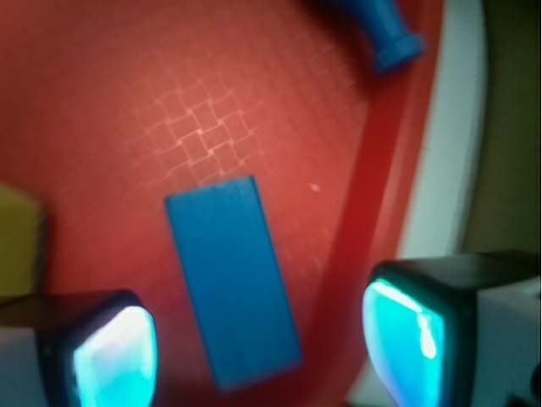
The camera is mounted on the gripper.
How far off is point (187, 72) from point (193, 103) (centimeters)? 1.2
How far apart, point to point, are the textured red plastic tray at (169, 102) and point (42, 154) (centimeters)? 4.9
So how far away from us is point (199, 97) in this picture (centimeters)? 10.4
